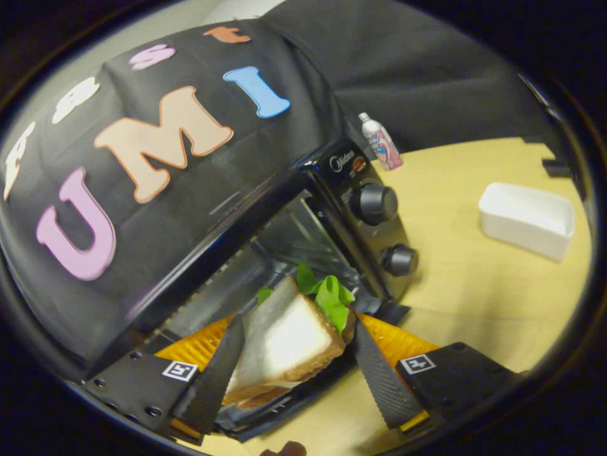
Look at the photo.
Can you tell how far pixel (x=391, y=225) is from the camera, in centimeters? Approx. 18.0 cm.
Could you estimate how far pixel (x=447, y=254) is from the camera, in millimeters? Approx. 220 mm.
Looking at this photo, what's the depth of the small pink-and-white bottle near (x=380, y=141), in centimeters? Approx. 49.7 cm.
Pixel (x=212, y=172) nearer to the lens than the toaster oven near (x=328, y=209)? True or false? False.
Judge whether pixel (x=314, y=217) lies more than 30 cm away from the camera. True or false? False.
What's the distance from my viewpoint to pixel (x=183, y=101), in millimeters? Approx. 467 mm.
